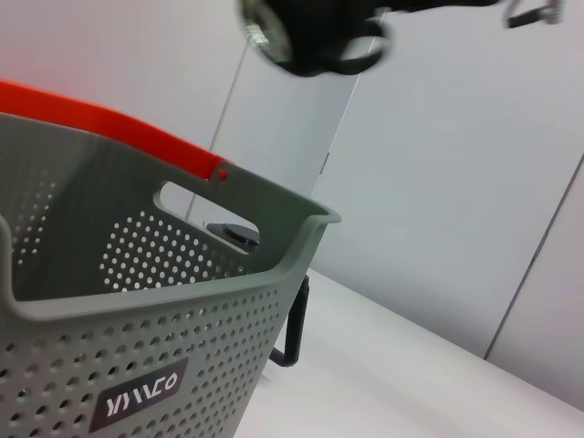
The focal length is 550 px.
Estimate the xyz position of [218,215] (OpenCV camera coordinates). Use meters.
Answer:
(-0.093, -0.010, 0.765)

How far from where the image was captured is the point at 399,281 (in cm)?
100.5

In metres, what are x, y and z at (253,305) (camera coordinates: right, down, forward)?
(-0.019, 0.048, 0.325)

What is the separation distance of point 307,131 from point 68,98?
520 mm

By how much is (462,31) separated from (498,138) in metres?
0.190

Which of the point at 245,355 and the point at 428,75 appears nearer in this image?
the point at 245,355

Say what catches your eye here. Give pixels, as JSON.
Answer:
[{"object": "teacup", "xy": [266, 33]}]

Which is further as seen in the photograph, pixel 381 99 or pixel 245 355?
pixel 381 99

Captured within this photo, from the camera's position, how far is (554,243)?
35.06 inches

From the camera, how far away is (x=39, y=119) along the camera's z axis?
443 millimetres

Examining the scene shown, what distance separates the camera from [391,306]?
101.5 cm

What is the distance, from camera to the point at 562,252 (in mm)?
885

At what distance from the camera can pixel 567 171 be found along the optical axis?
881mm

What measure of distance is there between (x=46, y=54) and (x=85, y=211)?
0.134m

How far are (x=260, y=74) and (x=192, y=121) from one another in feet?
0.471

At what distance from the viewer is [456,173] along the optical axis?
0.954m

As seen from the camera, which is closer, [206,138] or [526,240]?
[206,138]

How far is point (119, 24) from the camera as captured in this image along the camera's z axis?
505 mm
